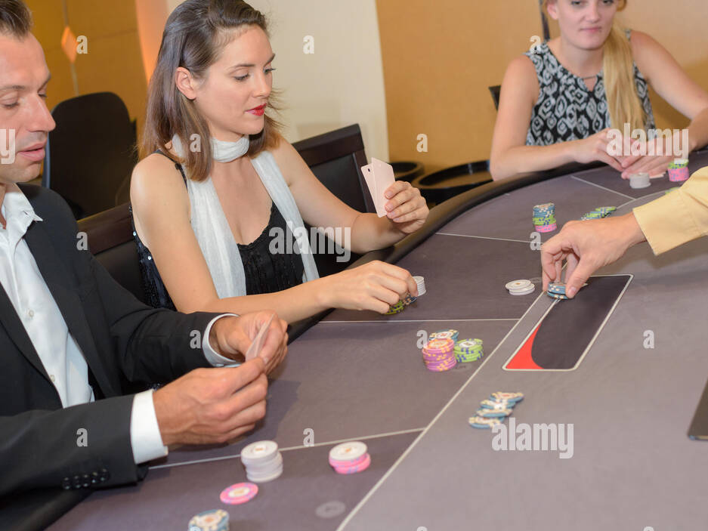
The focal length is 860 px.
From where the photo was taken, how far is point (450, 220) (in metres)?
2.42

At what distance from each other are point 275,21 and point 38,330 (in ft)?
13.2

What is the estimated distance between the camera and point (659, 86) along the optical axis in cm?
316

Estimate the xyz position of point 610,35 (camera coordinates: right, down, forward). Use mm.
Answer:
(904, -810, 3082)

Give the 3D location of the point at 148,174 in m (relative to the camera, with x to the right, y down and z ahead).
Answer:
(-0.50, -0.22, 2.07)

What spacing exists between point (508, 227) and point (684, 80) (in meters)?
1.28

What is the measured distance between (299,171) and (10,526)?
160 centimetres

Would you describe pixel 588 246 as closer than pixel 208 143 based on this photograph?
Yes

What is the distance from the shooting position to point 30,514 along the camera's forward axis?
43.0 inches

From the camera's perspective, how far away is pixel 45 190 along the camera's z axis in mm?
1756

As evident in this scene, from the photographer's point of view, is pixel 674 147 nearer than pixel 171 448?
No

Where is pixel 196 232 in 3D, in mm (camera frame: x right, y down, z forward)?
(-400, -85, 2161)

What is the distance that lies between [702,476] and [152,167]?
4.95 ft

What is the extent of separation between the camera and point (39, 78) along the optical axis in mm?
1589

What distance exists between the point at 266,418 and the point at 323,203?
4.21ft

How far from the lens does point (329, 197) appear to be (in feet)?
8.43

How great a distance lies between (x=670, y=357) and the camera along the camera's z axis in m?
1.28

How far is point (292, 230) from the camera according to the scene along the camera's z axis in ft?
7.95

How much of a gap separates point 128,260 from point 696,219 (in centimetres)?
131

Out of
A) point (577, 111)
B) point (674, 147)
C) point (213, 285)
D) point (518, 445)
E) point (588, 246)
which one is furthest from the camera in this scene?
point (577, 111)

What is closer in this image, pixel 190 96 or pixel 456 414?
pixel 456 414

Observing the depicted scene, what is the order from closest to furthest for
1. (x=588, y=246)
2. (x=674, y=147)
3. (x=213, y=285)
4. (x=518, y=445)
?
(x=518, y=445) → (x=588, y=246) → (x=213, y=285) → (x=674, y=147)

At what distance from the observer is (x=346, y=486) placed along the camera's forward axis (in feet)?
3.50
